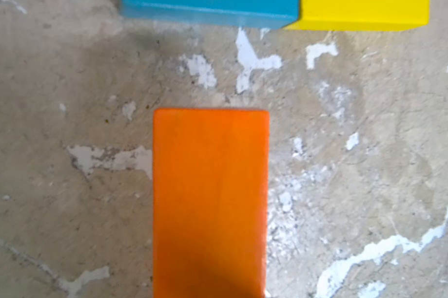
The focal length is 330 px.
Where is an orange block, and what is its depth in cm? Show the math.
Pixel: (209, 144)
Opposite edges: (153, 270), (265, 270)
Span in the image = 265 - 153 = 112 px
Physical span ≈ 2.8 cm
Depth = focal length * physical span / span in the image = 330 * 2.8 / 112 = 8.2 cm
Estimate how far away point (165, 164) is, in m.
0.079
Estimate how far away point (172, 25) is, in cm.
11.5
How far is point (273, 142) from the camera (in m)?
0.131
